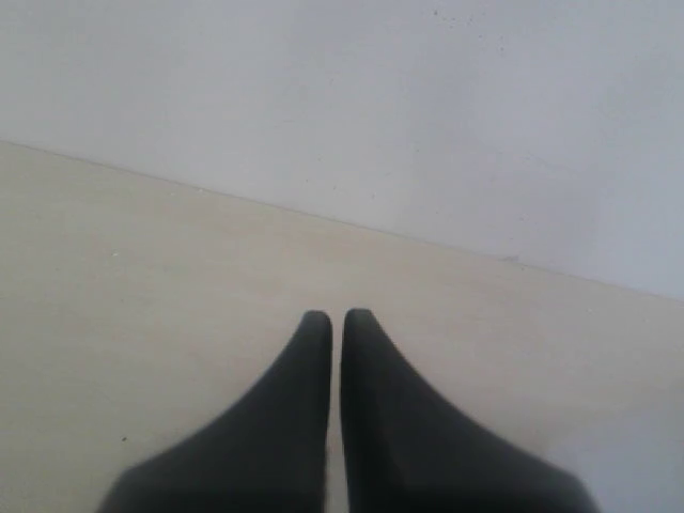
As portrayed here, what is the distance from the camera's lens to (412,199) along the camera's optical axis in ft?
2.29

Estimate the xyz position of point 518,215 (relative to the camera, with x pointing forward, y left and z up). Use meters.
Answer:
(0.714, -0.242, 0.024)

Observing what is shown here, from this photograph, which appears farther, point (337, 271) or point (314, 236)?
point (314, 236)

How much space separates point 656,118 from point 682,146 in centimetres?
5.8

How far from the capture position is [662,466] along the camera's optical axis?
1.492ft

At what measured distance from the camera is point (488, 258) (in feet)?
2.46

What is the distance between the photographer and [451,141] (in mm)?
658

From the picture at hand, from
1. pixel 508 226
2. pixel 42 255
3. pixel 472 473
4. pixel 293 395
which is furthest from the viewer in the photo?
pixel 508 226

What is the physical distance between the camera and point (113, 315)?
0.44 meters

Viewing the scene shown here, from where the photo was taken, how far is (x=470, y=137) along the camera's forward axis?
656mm

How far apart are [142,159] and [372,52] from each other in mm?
313

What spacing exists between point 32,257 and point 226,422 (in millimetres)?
483

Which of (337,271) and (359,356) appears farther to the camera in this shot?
(337,271)

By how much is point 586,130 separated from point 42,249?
0.62m

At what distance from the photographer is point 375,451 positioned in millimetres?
63

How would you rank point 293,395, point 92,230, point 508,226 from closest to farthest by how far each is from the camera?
point 293,395
point 92,230
point 508,226

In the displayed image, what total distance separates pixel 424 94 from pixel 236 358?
0.38 meters

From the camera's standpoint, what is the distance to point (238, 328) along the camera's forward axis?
465mm

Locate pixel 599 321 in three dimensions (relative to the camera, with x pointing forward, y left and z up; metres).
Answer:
(0.667, -0.325, -0.111)

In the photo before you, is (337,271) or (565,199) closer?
(337,271)

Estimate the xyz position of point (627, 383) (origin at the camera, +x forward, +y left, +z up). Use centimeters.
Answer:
(55.8, -30.2, -15.8)

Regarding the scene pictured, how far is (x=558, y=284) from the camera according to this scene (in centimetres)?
73.3

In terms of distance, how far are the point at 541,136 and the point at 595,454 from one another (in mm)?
373
